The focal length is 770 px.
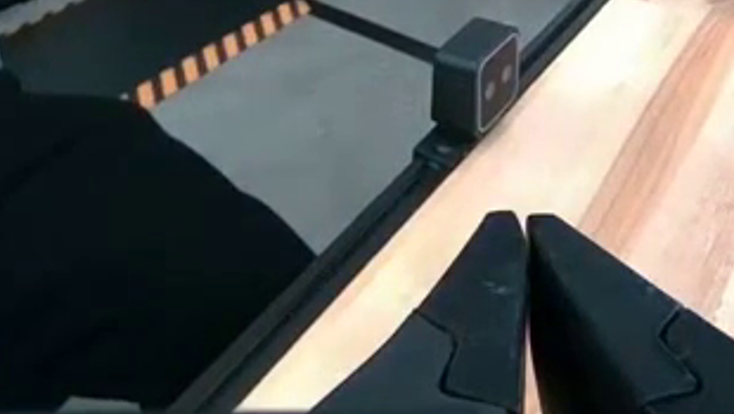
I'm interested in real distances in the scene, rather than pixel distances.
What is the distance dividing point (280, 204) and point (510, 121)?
3.703 ft

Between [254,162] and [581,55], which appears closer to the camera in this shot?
[581,55]

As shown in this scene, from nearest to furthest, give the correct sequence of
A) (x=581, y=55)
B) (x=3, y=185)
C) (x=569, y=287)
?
(x=569, y=287) → (x=581, y=55) → (x=3, y=185)

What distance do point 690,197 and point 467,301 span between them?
33.1 centimetres

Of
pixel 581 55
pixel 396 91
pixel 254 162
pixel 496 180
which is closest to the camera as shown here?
pixel 496 180

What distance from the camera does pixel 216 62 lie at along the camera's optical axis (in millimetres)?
1860

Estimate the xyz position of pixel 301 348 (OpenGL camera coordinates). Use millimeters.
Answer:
(-24, -56, -319)

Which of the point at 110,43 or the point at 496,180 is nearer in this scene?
the point at 496,180

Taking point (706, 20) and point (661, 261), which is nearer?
point (661, 261)

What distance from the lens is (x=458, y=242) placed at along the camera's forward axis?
0.355m

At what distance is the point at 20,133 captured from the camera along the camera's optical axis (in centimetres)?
55.8

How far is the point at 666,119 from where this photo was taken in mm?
413

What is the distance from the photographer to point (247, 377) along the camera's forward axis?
0.309 meters

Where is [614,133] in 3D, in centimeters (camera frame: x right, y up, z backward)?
(13.5, 4.0, -40.5)

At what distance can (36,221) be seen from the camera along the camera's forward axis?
51.2cm

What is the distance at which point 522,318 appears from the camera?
2.94 inches

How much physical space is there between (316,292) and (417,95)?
145.1 centimetres

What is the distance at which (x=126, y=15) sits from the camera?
6.612ft

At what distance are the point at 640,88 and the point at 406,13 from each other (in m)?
1.628

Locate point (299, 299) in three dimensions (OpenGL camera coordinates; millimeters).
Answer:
(-27, -38, -333)

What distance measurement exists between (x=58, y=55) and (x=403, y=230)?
175.0 centimetres

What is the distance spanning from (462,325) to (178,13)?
2073mm

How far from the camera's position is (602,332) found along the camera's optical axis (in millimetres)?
70
